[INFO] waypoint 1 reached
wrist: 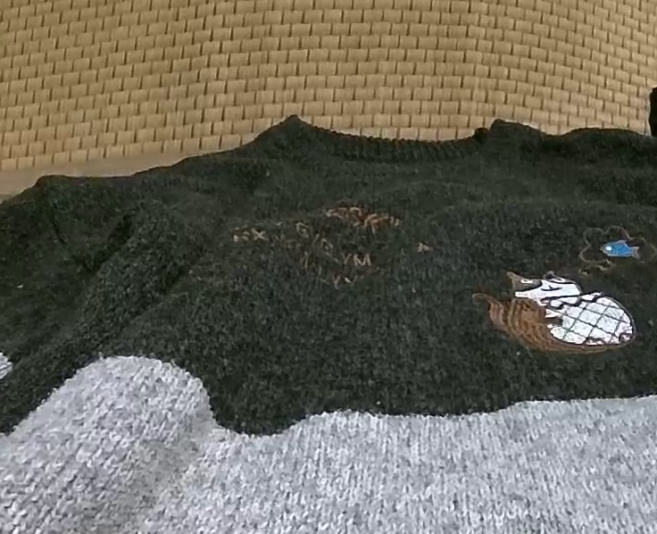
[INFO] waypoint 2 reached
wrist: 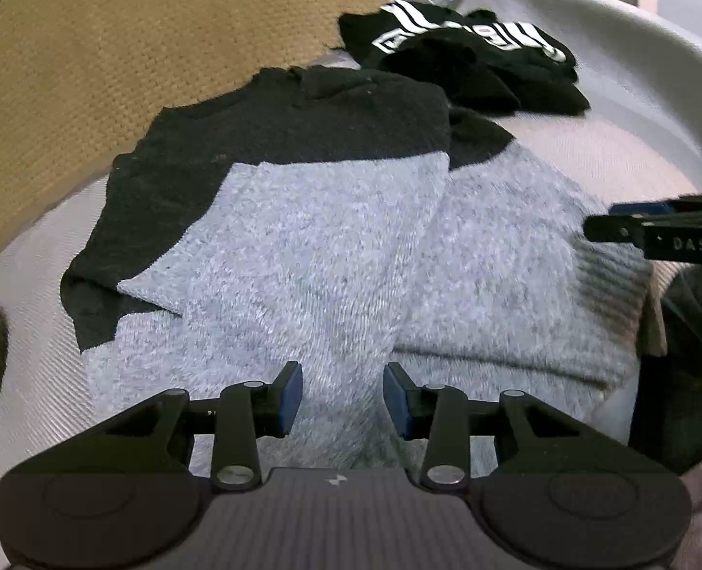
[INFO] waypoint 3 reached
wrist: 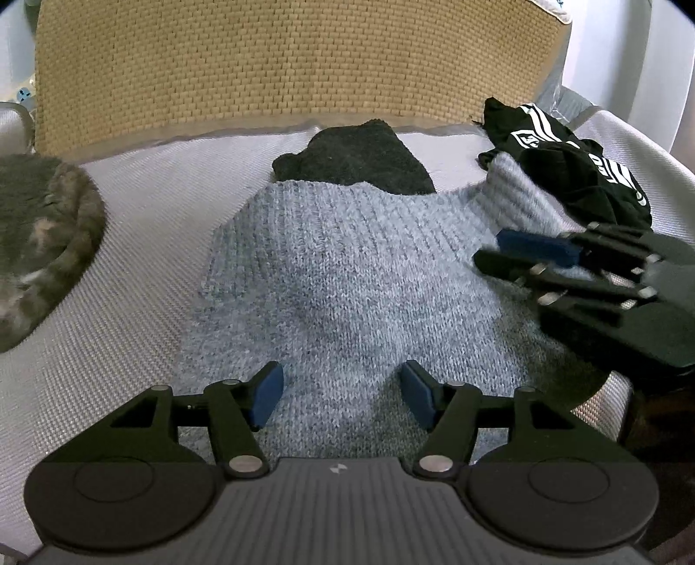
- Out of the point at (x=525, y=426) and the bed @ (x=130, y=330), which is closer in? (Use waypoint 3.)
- The point at (x=525, y=426).
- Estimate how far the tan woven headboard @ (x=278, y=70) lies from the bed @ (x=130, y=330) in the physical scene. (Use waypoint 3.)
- ~48.1cm.
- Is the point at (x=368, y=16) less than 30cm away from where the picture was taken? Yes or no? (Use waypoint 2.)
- No.
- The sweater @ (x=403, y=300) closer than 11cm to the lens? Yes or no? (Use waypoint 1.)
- No.
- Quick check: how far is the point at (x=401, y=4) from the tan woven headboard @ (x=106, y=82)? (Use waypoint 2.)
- ~52.4cm.
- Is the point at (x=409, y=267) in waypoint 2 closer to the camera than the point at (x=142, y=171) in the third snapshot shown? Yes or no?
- Yes.
